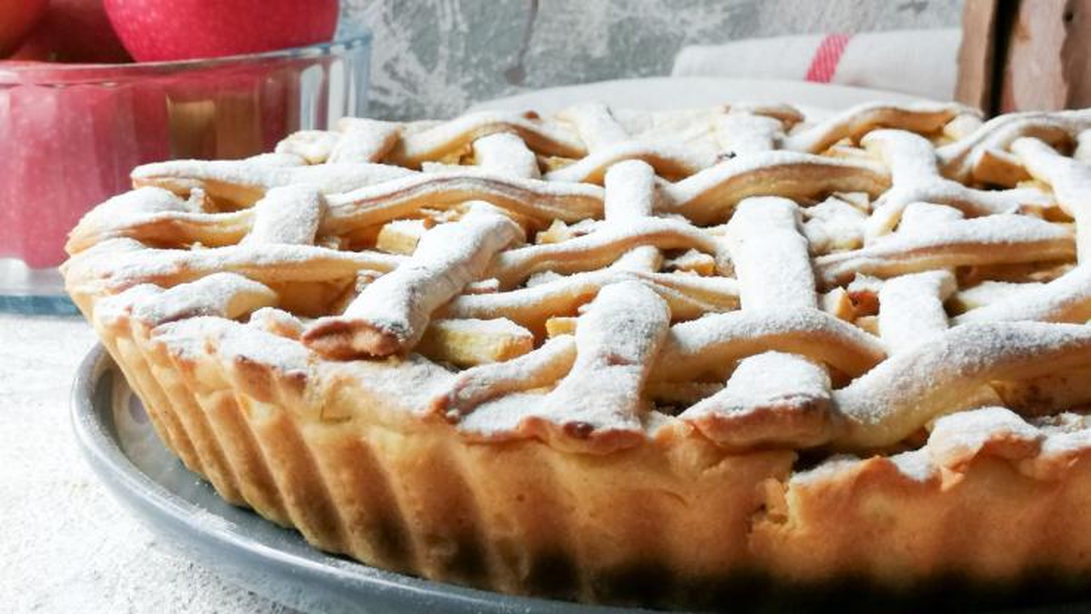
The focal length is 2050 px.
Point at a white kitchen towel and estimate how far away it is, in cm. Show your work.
Pixel: (836, 61)
Endpoints: (674, 58), (957, 61)
Size in pixels = sqrt((957 - 674)^2 + (61 - 58)^2) = 283 px
True size ≈ 9.5 cm
Depth = focal length * true size / size in pixels = 2050 * 9.5 / 283 = 68.8 cm
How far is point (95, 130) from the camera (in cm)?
51.7
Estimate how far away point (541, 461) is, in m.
0.356
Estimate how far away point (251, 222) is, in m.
0.429
